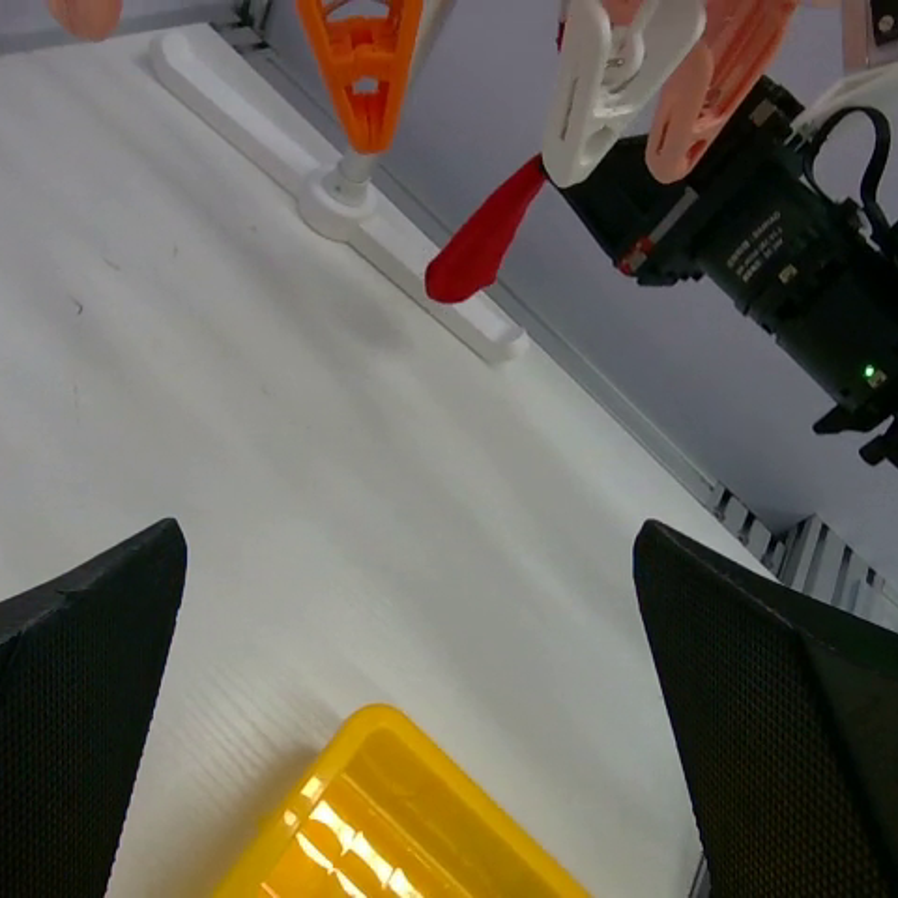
Tell the distance of the fingers tips to the yellow bin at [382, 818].
1. 6.9 cm
2. 26.7 cm
3. 13.6 cm
2
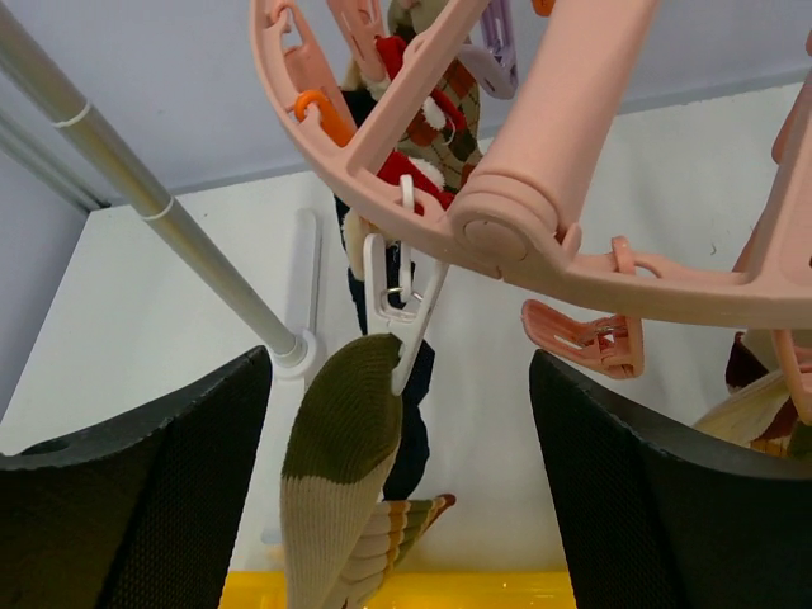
Tell the distance of the fingers tips to the striped sock at [345, 437].
1. 5.0 cm
2. 7.7 cm
1
